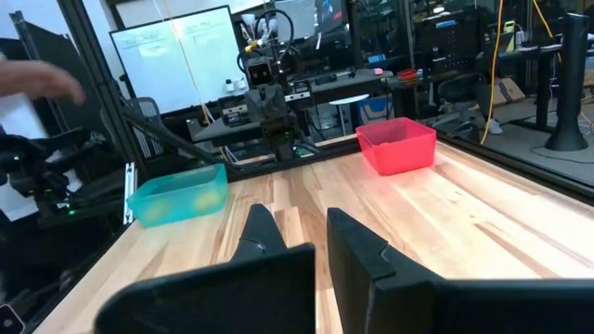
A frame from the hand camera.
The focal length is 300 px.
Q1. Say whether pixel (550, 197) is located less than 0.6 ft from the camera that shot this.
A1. No

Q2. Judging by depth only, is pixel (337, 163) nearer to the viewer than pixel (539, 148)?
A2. Yes

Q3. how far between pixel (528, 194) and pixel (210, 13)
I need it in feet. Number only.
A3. 10.6

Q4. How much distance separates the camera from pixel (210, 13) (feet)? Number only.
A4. 9.7

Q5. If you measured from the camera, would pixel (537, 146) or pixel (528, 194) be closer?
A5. pixel (528, 194)

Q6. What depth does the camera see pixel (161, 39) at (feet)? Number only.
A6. 9.7

